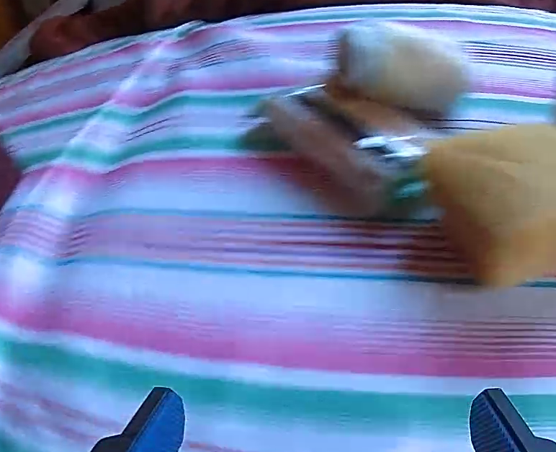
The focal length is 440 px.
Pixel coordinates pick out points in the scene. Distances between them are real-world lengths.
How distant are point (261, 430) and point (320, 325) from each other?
0.043m

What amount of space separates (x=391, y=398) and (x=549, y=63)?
261 millimetres

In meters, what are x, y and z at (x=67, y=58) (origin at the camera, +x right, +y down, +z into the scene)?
(-0.243, -0.195, 0.441)

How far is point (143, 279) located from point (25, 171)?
169 millimetres

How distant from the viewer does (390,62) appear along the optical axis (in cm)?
19.0

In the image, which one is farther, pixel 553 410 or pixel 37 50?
pixel 37 50

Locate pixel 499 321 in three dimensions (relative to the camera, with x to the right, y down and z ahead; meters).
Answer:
(0.078, 0.033, 0.140)

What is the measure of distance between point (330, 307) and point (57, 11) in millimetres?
970

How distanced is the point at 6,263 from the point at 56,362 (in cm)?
8.5

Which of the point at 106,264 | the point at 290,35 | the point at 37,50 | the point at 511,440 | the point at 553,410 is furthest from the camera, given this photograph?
the point at 37,50

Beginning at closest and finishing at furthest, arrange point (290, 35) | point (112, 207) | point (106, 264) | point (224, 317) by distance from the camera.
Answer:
point (224, 317), point (106, 264), point (112, 207), point (290, 35)

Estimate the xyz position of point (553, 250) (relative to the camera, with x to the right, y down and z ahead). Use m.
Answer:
(0.096, 0.007, 0.134)

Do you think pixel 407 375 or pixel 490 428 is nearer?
pixel 490 428

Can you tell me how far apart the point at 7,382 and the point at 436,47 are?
252 millimetres

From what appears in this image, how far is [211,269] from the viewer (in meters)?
0.179

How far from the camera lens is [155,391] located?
4.21 inches

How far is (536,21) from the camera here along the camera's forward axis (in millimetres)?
299

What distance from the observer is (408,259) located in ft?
0.542

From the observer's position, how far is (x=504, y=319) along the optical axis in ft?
0.458

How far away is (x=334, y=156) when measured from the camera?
0.194 metres

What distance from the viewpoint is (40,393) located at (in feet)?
0.505

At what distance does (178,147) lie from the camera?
0.244 metres

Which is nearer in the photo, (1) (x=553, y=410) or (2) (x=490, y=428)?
(2) (x=490, y=428)
